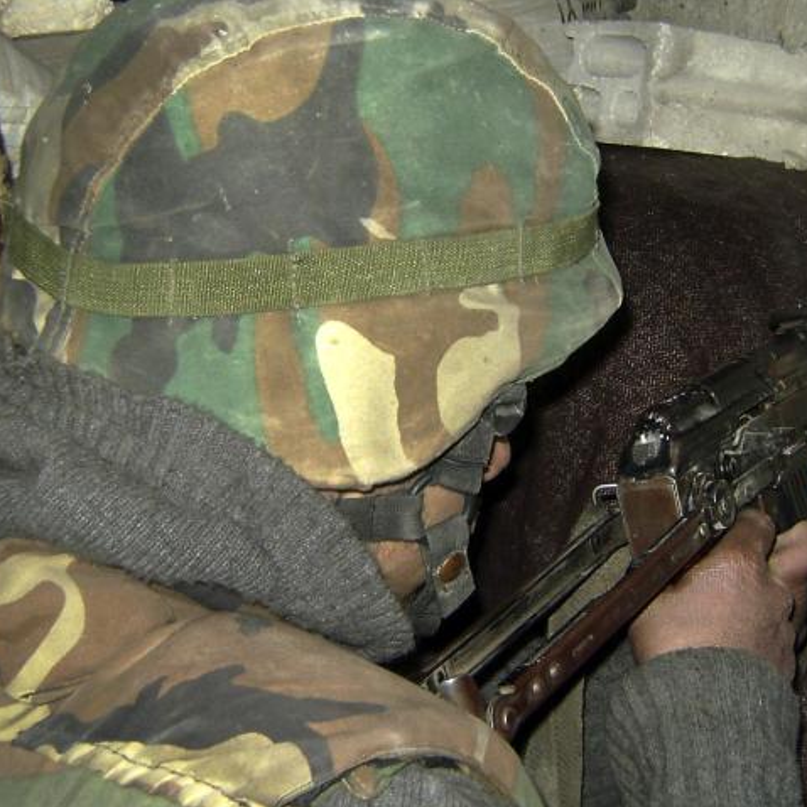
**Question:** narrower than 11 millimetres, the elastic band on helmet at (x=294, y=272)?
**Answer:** No

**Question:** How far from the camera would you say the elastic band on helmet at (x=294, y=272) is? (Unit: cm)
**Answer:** 70.1

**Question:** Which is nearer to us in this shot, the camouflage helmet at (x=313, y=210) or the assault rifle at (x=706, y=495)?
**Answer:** camouflage helmet

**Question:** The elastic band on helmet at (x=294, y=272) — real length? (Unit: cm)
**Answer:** 26.1

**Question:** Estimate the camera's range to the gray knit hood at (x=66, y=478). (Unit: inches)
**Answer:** 25.3

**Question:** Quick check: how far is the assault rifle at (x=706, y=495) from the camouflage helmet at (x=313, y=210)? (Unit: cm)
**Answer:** 34.2

